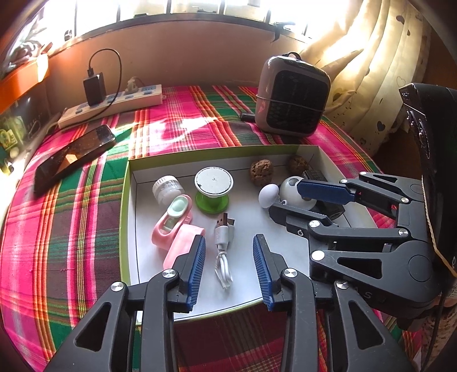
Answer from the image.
how wide would u say the small white jar is Answer: 2.7 cm
Checking: how far is the green-based spool from my camera right now? Answer: 14.7 cm
how far apart the pink clip at column 171, row 220 and the green-rimmed white box at column 126, row 200 Answer: 4.4 cm
Could you tell me how far apart the green-based spool at column 213, row 189 and the grey fan heater at column 293, row 96 really are? Answer: 19.3 cm
